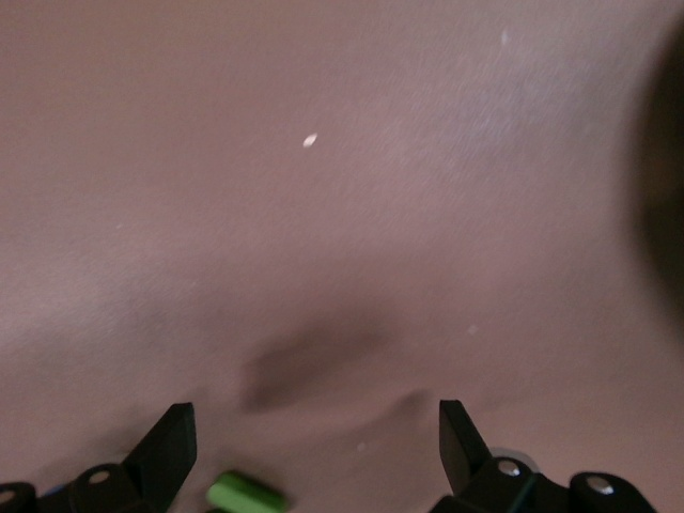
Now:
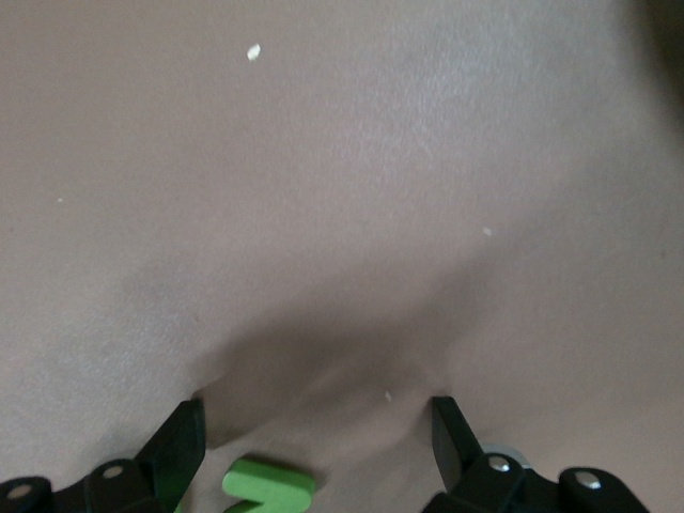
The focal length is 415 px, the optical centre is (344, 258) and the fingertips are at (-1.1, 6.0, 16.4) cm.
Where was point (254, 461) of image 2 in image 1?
[238, 477]
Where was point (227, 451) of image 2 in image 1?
[212, 464]
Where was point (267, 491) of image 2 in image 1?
[244, 506]
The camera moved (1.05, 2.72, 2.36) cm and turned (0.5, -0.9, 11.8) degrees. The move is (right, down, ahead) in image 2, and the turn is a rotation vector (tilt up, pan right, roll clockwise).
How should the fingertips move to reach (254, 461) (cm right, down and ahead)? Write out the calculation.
In image 1: (238, 477)
Lens distortion: small
With the camera's turn undone = (238, 477) rotated by (-0.5, 0.9, -11.8) degrees = (292, 497)
Disparity in x = 292 - 254 = 38 px
Pixels from centre = 292 - 344 = -52 px
Depth = (focal length × move right - pixels from centre × move ahead) / disparity = (415 × 1.05 - (-52) × 2.36) / 38 = (435.75 - (-122.72)) / 38 = 558.47 / 38 = 14.7 cm
Right of the camera = (x - centre x) × depth / focal length = (254 - 344) × 14.7 / 415 = -3.2 cm
Down from the camera = (y - centre y) × depth / focal length = (461 - 258) × 14.7 / 415 = 7.2 cm
Offset = (right, down, depth) - fingertips = (-3.2, 7.2, 14.7) - (-1.1, 6.0, 16.4) = (-2.1, 1.2, -1.7) cm
Is that point where the fingertips would close? maybe
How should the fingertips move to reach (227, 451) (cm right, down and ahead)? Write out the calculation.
In image 1: (212, 464)
Lens distortion: small
With the camera's turn undone = (212, 464) rotated by (-0.5, 0.9, -11.8) degrees = (264, 490)
Disparity in y = 490 - 451 = 39 px
Pixels from centre = 490 - 258 = 232 px
Depth = (focal length × move down - pixels from centre × move ahead) / disparity = (415 × 2.72 - 232 × 2.36) / 39 = (1128.8 - 547.52) / 39 = 581.28 / 39 = 14.9 cm
Right of the camera = (x - centre x) × depth / focal length = (227 - 344) × 14.9 / 415 = -4.2 cm
Down from the camera = (y - centre y) × depth / focal length = (451 - 258) × 14.9 / 415 = 6.9 cm
Offset = (right, down, depth) - fingertips = (-4.2, 6.9, 14.9) - (-1.1, 6.0, 16.4) = (-3.1, 0.9, -1.5) cm
Is that point where the fingertips would close? maybe
